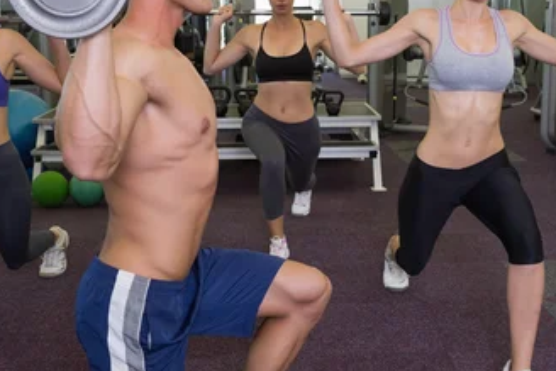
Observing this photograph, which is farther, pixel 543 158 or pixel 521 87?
pixel 521 87

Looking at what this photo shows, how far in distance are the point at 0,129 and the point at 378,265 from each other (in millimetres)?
1625

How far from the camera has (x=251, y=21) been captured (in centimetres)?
824

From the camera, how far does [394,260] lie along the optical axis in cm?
286

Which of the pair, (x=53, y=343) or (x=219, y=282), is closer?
(x=219, y=282)

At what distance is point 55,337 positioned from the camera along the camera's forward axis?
101 inches

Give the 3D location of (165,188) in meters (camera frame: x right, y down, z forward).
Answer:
(-0.19, 0.01, 1.34)

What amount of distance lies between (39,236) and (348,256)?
1297 millimetres

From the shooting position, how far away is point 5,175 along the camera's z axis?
7.68ft

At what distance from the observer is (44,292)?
2.98m

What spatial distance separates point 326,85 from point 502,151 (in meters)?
9.01

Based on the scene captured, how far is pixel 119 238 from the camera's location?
1.39 meters

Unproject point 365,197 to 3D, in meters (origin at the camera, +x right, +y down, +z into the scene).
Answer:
(0.51, 0.07, 4.54)

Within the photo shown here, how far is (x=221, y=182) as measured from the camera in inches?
195

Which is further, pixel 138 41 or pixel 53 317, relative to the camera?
pixel 53 317

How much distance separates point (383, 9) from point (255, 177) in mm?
1714

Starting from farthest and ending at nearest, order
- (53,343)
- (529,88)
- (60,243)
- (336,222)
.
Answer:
(529,88)
(336,222)
(60,243)
(53,343)

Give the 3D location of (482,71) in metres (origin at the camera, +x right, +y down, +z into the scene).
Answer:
(0.55, -0.31, 2.09)

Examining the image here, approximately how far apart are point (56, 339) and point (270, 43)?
5.08 ft

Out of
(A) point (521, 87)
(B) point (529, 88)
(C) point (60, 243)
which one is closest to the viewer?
(C) point (60, 243)

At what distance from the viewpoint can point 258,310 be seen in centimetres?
156

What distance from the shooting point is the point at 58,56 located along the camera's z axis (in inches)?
91.0

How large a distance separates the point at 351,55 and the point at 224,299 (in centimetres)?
90
